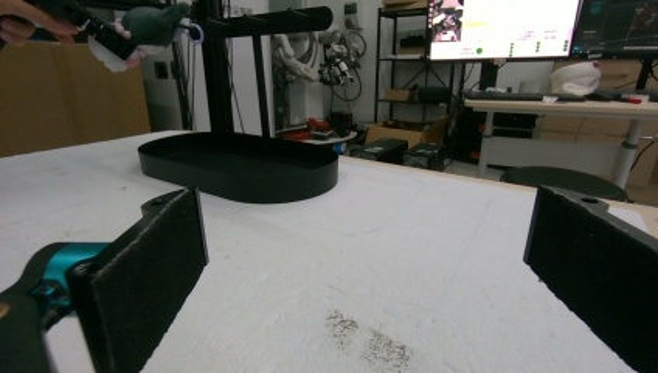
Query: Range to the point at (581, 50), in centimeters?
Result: 139.5 cm
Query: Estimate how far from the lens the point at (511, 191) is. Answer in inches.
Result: 14.4 in
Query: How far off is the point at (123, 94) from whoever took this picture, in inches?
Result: 55.3 in
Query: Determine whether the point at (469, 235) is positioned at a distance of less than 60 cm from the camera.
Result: yes
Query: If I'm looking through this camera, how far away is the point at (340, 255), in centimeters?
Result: 24.6 cm
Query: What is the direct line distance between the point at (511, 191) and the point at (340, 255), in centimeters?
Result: 22.9 cm
